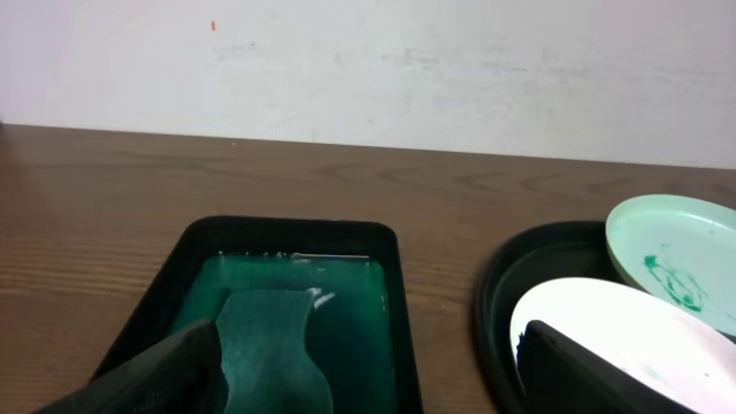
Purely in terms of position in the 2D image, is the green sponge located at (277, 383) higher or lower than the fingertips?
lower
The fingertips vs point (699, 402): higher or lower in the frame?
higher
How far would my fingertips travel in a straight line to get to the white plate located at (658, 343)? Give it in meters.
about 0.319 m
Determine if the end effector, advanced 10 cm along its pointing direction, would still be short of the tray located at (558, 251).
yes
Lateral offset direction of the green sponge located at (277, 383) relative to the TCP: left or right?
left
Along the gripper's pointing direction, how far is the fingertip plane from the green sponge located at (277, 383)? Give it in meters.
about 0.086 m
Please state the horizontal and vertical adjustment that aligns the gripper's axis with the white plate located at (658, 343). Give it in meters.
0.233 m right, 0.158 m down
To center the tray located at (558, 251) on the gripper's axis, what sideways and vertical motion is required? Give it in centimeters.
20.2 cm right, 14.6 cm down
